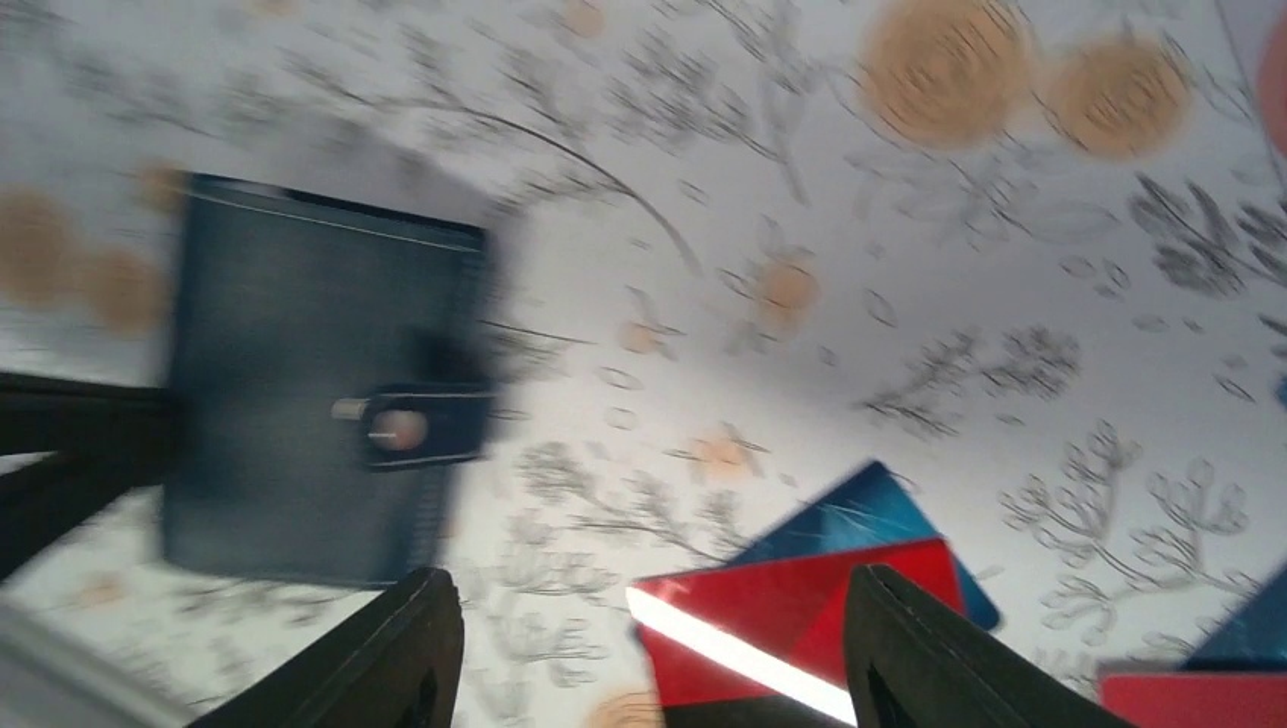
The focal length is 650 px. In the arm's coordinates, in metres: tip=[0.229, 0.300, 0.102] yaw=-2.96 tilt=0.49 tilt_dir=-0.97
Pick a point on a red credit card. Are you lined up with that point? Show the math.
Red credit card: pixel (1176, 698)
Going straight down, the gripper lands at: (729, 492)
Error right in the image ≈ 0.107 m
Error up in the image ≈ -0.047 m
Image right, in the arm's axes = (cos(yaw), sin(yaw)) = (cos(-2.96), sin(-2.96)) = (-0.984, -0.181)
Image up, in the arm's axes = (-sin(yaw), cos(yaw)) = (0.181, -0.984)
Move = error right * image right + error up * image up = 0.107 * (-0.984, -0.181) + (-0.047) * (0.181, -0.984) = (-0.114, 0.027) m
Target = tip + move = (0.229, 0.300) + (-0.114, 0.027) = (0.115, 0.327) m
Length of the move = sqrt((-0.114)^2 + 0.027^2) = 0.117 m
Lined up (within 0.02 m)? 0.117 >= 0.02, so no
